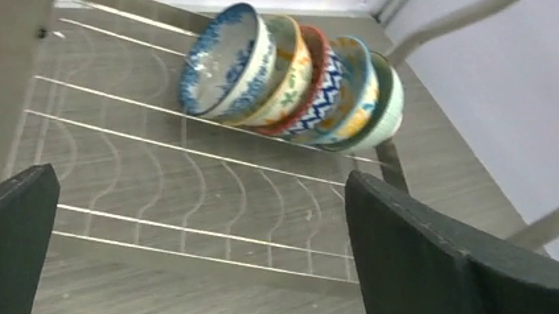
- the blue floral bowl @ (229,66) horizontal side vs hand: Right
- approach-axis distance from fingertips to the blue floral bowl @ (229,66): 29.8 cm
